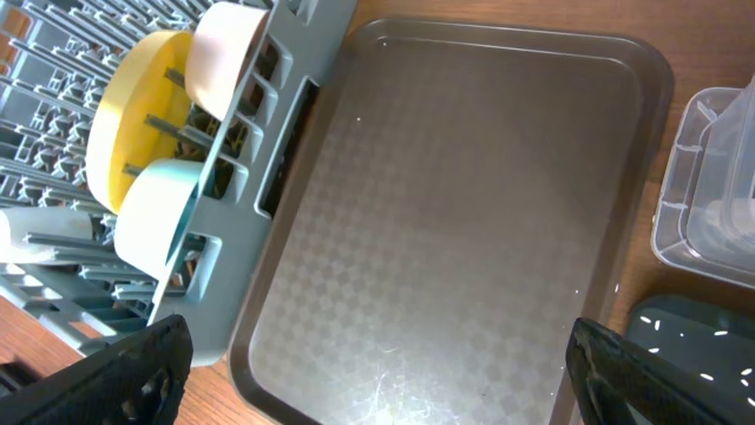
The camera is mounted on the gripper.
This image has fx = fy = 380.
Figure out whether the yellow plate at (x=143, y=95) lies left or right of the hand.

left

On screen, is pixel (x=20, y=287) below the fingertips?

no

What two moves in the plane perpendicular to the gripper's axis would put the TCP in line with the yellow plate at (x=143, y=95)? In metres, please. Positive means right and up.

-0.191, 0.028

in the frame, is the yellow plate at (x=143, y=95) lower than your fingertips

no

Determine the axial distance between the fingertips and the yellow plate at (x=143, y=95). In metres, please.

0.249

